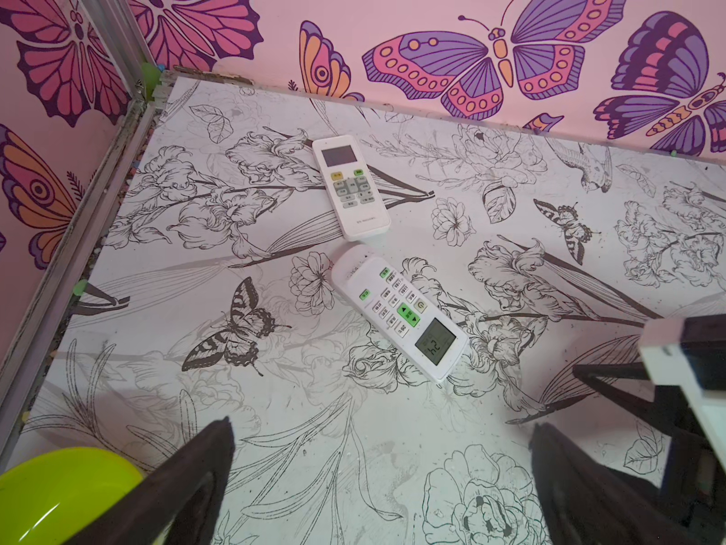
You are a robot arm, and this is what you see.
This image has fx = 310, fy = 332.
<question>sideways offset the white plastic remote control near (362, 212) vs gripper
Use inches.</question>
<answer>left by 0.6</answer>
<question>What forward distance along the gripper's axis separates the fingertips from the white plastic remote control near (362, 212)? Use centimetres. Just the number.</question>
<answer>26.5</answer>
